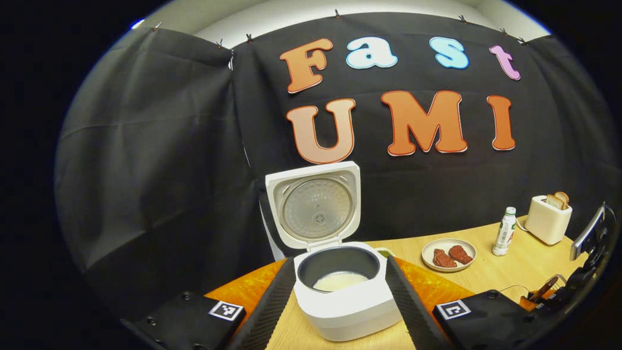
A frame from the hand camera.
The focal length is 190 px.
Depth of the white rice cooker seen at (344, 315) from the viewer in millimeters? about 227 mm
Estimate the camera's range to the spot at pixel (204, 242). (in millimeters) about 647 mm
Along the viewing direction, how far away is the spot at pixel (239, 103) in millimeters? about 981 mm
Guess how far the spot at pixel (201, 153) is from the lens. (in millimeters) about 724 mm
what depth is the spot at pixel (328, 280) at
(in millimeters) about 477 mm
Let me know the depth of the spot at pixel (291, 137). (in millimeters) about 970 mm
